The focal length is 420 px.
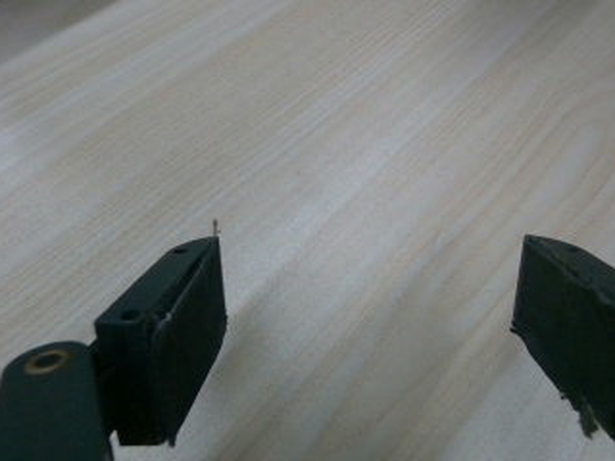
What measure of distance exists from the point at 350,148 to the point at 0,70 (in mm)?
129

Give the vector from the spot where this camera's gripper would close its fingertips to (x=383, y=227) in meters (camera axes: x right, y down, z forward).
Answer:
(0.006, -0.008, 0.019)

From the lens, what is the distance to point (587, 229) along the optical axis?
0.430 ft

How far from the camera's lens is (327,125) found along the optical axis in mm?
148

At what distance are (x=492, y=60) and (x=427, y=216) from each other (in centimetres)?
8.0

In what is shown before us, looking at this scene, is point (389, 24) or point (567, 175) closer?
point (567, 175)

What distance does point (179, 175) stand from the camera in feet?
0.457

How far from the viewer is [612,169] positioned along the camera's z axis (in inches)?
5.55

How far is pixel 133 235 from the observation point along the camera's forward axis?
0.130 m

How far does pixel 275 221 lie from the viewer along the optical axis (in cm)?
13.2

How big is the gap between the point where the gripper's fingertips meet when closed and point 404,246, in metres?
0.020

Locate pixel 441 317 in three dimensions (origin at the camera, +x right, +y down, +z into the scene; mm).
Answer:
(39, 25, 119)

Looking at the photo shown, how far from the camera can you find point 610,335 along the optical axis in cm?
6.3

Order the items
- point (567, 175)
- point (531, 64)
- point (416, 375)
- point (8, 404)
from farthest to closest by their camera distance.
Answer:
point (531, 64) > point (567, 175) > point (416, 375) > point (8, 404)

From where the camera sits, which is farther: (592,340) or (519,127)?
(519,127)

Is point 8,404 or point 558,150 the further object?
point 558,150

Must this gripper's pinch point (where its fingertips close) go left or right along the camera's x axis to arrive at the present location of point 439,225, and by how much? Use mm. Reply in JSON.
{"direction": "right", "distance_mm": 24}

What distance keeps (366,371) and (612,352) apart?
6.3cm

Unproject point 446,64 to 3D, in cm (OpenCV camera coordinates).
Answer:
(5.6, -6.6, 16.2)

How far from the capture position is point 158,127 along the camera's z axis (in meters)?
0.147

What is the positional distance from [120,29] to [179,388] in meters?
0.151

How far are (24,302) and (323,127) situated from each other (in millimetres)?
105

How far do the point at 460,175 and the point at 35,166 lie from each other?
5.51 inches

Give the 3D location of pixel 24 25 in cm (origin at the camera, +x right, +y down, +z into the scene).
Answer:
(-10.8, -7.9, 16.8)

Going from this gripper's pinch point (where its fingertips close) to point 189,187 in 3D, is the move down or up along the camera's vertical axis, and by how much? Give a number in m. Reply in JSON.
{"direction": "up", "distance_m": 0.021}

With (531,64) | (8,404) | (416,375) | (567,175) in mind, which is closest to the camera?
(8,404)

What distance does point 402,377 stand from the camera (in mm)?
112
